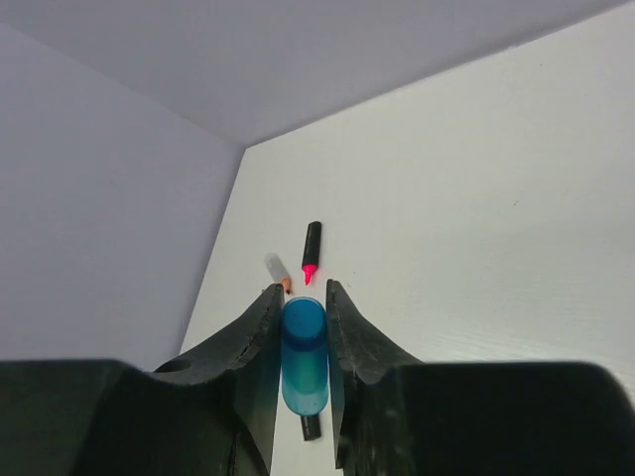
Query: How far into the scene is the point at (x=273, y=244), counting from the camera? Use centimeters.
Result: 66.9 cm
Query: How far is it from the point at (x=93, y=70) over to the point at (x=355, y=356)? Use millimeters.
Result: 832 mm
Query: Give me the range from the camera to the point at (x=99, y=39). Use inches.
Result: 24.4 in
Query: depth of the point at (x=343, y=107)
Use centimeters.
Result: 65.1 cm
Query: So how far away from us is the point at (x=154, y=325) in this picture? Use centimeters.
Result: 78.9 cm
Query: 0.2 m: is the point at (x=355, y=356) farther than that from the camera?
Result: Nope
